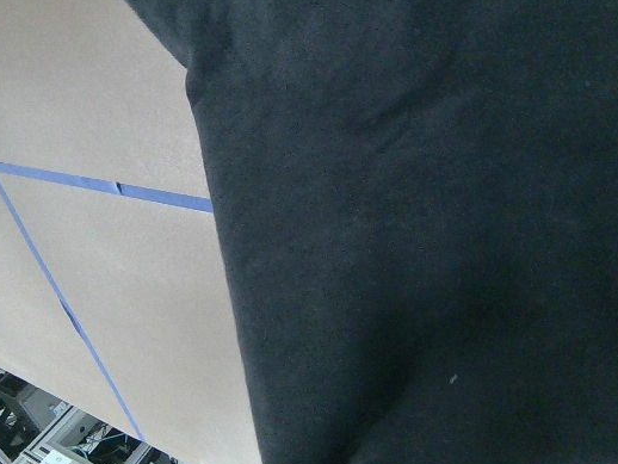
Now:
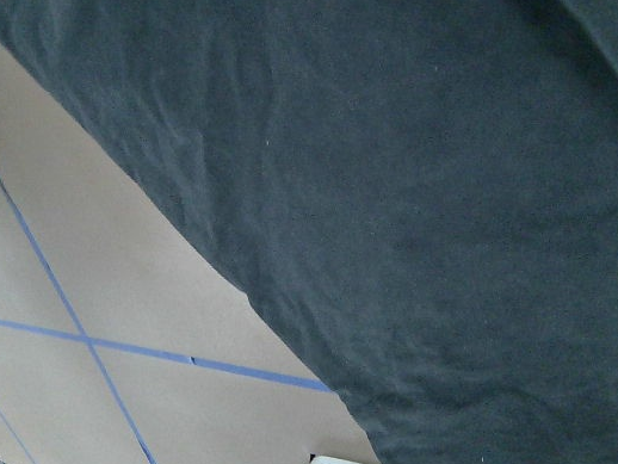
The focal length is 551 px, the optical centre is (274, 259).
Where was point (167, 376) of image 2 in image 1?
[88, 213]
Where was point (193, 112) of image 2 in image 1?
out of view
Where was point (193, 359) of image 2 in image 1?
[120, 186]
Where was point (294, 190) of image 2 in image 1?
out of view
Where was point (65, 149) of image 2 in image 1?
out of view
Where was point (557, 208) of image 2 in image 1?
out of view
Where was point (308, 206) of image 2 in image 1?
out of view
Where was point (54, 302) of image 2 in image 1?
out of view
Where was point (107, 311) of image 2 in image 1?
[6, 120]
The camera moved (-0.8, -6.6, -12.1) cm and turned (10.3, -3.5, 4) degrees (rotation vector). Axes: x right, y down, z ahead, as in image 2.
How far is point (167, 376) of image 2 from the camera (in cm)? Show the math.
Same point in image 1: (88, 213)
Lens distortion: small
With the camera's turn undone = (88, 213) rotated by (-10.3, 3.5, -4) degrees = (125, 324)
Disparity in y = 324 - 376 = -52 px
Pixels from centre = 324 - 259 = 65 px
Depth = (focal length * move down - pixels from centre * move ahead) / disparity = (551 * (-6.6) - 65 * (-12.1)) / (-52) = (-3636.6 - (-786.5)) / (-52) = -2850.1 / (-52) = 54.8 cm
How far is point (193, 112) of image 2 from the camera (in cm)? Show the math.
Same point in image 1: out of view, so can't triangulate
Depth by eye: about 33.5 cm
